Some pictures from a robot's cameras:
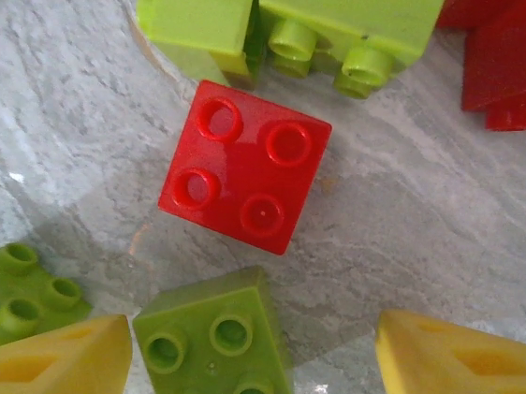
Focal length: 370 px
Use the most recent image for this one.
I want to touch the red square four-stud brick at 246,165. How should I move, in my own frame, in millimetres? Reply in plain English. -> The fingertips need to go 2 mm left, 43 mm up and 5 mm forward.
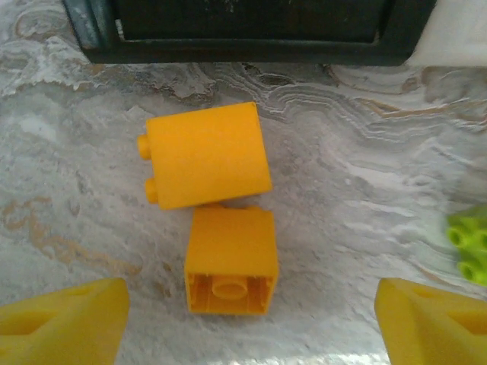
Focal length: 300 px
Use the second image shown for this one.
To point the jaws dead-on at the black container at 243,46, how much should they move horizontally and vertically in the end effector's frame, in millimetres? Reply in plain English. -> Translate 3 mm left and 70 mm up.
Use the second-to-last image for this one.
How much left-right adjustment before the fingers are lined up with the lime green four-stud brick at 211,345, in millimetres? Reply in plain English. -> For the lime green four-stud brick at 211,345: 10 mm left.
